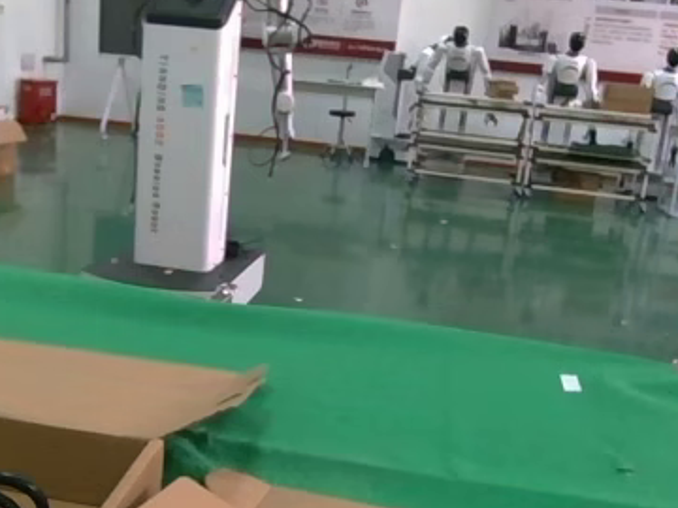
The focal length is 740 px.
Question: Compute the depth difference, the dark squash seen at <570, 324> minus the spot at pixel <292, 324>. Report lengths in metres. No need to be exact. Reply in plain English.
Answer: I don't see a dark squash.

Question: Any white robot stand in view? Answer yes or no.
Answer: Yes.

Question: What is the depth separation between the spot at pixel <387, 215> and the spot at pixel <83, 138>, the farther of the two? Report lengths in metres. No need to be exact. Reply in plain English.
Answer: The spot at pixel <83, 138> sits deeper in the scene than the spot at pixel <387, 215>, by 1.7 meters.

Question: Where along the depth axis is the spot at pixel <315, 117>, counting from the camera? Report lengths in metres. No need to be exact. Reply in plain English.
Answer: The spot at pixel <315, 117> has a depth from the camera of 6.6 meters.

